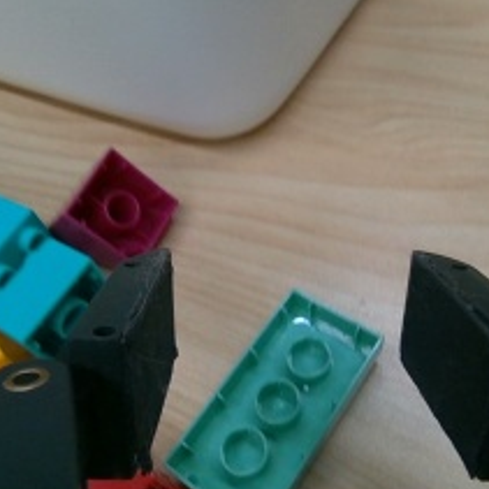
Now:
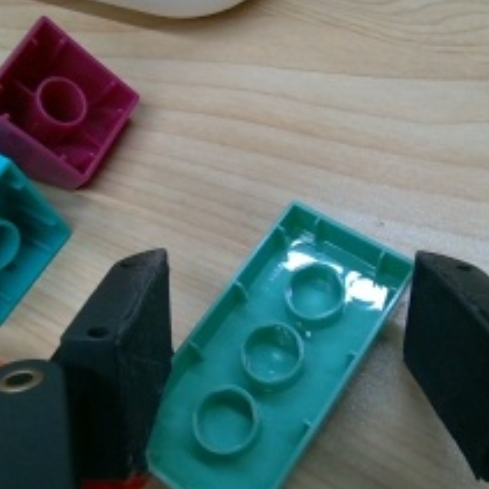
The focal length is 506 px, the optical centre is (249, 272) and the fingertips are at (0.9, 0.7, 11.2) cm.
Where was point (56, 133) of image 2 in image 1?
[117, 232]
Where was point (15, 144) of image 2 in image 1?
[88, 242]
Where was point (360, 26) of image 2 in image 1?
[348, 145]
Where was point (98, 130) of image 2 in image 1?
[146, 226]
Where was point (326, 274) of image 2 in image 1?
[317, 344]
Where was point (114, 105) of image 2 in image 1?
[160, 208]
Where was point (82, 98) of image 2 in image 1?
[137, 206]
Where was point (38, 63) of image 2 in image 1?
[106, 181]
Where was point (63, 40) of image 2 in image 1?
[124, 164]
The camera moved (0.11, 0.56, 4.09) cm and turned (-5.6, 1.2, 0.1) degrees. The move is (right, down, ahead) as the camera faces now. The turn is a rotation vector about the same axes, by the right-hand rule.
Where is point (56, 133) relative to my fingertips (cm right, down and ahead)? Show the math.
In image 1: (117, 232)
Lens distortion: small
With the camera's turn undone = (117, 232) rotated by (5.6, -1.2, -0.1) degrees = (104, 182)
Parallax in y = 182 - 133 = 49 px
Pixels from centre = 182 - 272 = -90 px
Depth = (focal length * move down - pixels from centre * move ahead) / parallax = (506 * 0.56 - (-90) * 4.09) / 49 = (283.36 - (-368.1)) / 49 = 651.46 / 49 = 13.3 cm
Right of the camera = (x - centre x) * depth / focal length = (56 - 249) * 13.3 / 506 = -5.1 cm
Down from the camera = (y - centre y) * depth / focal length = (133 - 272) * 13.3 / 506 = -3.7 cm
From the fingertips = (right, down, depth) - fingertips = (-5.1, -3.7, 13.3) - (0.9, 0.7, 11.2) = (-6.0, -4.4, 2.1) cm
Would the fingertips close on that exact spot? no
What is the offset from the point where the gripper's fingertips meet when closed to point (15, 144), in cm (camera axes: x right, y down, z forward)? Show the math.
In image 1: (88, 242)
Lens distortion: small
With the camera's turn undone = (88, 242) rotated by (5.6, -1.2, -0.1) degrees = (74, 192)
Parallax in x = 74 - 15 = 59 px
Pixels from centre = 74 - 249 = -175 px
Depth = (focal length * move right - pixels from centre * move ahead) / parallax = (506 * 0.11 - (-175) * 4.09) / 59 = (55.66 - (-715.75)) / 59 = 771.41 / 59 = 13.1 cm
Right of the camera = (x - centre x) * depth / focal length = (15 - 249) * 13.1 / 506 = -6.1 cm
Down from the camera = (y - centre y) * depth / focal length = (144 - 272) * 13.1 / 506 = -3.3 cm
From the fingertips = (right, down, depth) - fingertips = (-6.1, -3.3, 13.1) - (0.9, 0.7, 11.2) = (-7.0, -4.0, 1.9) cm
Would the fingertips close on that exact spot? no
